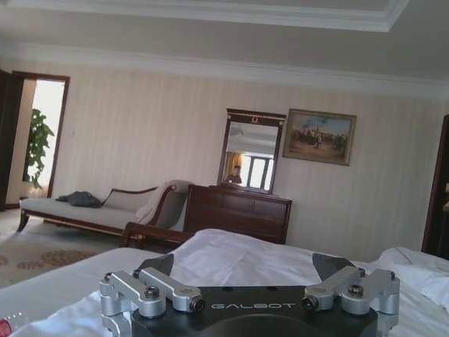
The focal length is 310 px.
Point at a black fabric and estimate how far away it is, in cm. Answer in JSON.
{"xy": [80, 197], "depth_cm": 364.0}
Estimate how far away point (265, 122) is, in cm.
370.1
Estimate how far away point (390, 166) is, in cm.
350.2
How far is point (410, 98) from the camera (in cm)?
347.9
